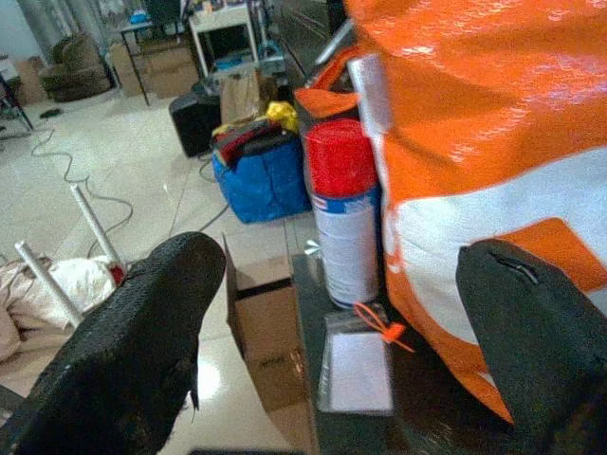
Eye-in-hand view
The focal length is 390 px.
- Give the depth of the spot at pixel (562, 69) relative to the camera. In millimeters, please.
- 173 mm.
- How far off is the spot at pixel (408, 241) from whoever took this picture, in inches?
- 10.3 in.
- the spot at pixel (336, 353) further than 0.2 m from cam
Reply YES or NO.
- YES.
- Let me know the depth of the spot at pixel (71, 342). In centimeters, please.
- 6.1 cm.
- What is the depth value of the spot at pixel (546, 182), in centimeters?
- 19.8 cm.
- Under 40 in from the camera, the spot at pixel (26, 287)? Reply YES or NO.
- NO.
